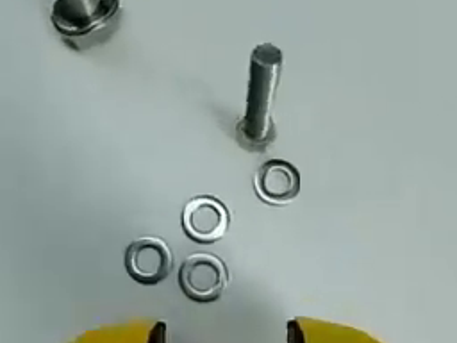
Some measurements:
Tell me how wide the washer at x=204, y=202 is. 19 mm
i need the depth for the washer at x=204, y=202 153 mm
